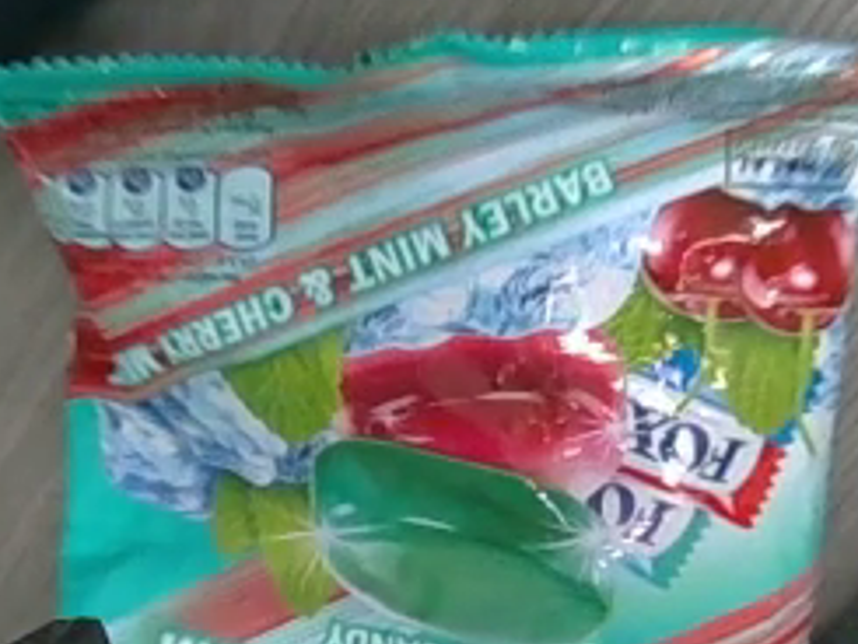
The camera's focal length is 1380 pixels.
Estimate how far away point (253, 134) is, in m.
0.20
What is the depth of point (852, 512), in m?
0.23
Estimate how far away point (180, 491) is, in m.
0.22
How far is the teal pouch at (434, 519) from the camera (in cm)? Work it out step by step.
Physical size ≈ 12.5 cm
Edges: (64, 491), (818, 550)
Size in the image = √((818 - 64)² + (550 - 491)²) = 756 px
Depth = focal length · physical size / size in the image = 1380 · 12.5 / 756 = 22.8 cm
